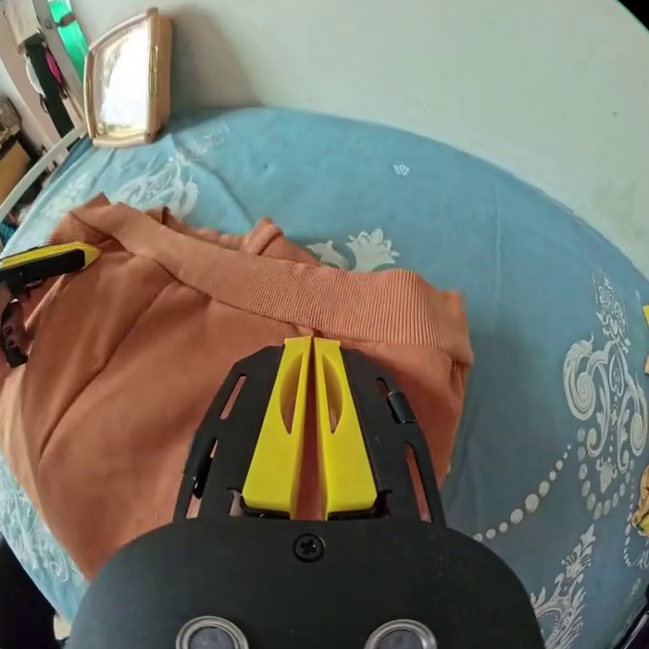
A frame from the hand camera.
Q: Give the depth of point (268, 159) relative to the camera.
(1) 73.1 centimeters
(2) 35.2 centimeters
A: 2
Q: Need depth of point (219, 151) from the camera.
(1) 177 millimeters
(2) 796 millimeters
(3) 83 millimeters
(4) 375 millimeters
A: 4
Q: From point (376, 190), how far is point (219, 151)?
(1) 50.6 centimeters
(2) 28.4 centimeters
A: 2
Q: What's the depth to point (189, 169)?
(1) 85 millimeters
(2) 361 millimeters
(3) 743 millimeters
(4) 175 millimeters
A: 2
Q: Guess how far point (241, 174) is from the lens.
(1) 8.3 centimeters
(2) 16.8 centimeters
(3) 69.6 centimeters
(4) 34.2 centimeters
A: 4
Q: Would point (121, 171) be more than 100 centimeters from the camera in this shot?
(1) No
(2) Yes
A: 1
